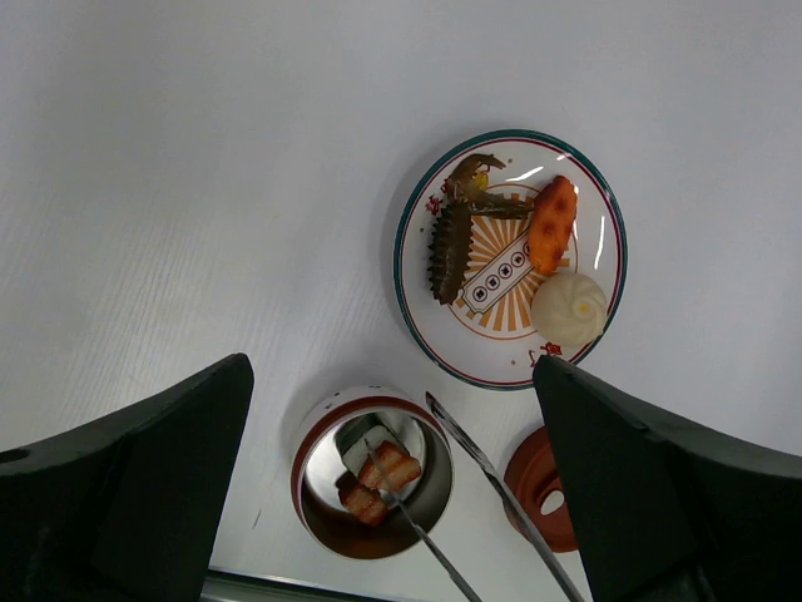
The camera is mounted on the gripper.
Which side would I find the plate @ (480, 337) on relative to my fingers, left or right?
To line up with the plate @ (480, 337), the gripper must shift right.
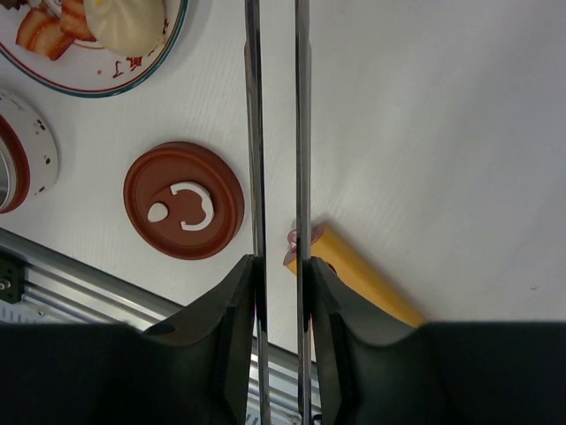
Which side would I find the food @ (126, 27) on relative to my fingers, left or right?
To line up with the food @ (126, 27), the gripper must shift left.
